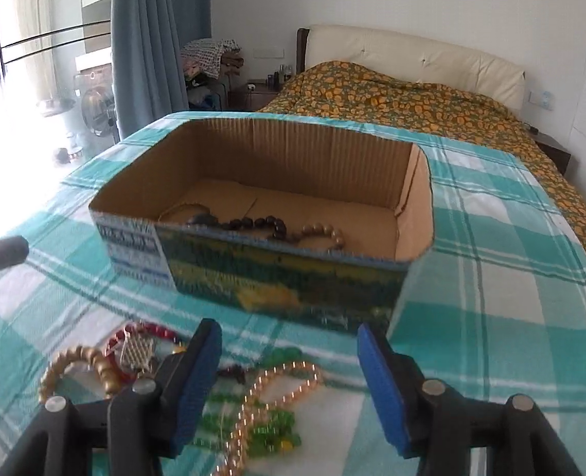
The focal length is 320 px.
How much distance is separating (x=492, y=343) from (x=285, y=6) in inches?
102.17

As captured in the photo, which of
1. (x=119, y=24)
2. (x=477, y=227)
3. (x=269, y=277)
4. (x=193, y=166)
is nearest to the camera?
(x=269, y=277)

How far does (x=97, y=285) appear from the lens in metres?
0.278

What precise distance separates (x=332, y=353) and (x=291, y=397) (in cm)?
5.0

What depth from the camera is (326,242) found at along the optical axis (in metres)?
0.324

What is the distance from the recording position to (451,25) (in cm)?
171.9

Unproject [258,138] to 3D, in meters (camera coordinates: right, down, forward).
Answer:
(-0.043, -0.123, 0.375)

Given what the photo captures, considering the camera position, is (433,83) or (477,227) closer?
(477,227)

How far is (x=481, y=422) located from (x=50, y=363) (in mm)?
280

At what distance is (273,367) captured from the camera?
216mm

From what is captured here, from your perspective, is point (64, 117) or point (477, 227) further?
point (64, 117)

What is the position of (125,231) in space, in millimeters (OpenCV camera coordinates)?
(-143, -6, 243)

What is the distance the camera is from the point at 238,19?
2.132 m

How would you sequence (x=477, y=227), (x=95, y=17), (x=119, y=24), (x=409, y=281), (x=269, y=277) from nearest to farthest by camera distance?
(x=409, y=281), (x=269, y=277), (x=477, y=227), (x=119, y=24), (x=95, y=17)

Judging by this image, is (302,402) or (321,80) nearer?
(302,402)

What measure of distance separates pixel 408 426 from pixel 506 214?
438mm

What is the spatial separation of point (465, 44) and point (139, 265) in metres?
2.543

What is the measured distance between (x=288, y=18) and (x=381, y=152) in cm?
235.4

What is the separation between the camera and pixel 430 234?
0.688 feet

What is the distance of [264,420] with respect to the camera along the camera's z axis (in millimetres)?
173

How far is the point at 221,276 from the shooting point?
9.42 inches

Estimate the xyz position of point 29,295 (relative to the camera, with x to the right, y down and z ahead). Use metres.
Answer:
(-0.291, 0.063, 0.255)

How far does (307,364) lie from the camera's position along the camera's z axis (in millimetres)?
218
